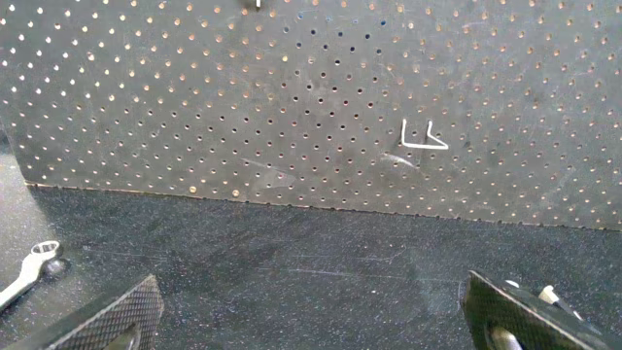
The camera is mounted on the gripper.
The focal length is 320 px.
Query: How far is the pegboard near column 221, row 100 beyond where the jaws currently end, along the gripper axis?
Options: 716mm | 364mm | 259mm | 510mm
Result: 259mm
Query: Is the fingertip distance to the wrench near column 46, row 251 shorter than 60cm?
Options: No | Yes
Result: Yes
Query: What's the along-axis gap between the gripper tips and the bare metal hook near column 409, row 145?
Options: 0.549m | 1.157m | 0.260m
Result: 0.260m
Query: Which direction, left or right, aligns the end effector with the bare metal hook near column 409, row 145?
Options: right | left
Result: right
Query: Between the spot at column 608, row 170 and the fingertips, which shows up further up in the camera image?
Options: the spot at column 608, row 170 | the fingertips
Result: the spot at column 608, row 170
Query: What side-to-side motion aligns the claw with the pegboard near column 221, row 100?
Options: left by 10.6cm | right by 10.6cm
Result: left by 10.6cm
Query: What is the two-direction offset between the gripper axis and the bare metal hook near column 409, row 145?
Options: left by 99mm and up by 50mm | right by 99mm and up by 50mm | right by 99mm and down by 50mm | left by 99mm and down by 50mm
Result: right by 99mm and down by 50mm
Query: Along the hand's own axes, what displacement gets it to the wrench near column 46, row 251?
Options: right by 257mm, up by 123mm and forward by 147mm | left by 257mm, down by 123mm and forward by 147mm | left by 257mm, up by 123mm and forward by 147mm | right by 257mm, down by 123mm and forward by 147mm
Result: left by 257mm, down by 123mm and forward by 147mm
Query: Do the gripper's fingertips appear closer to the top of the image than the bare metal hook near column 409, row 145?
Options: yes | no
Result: no
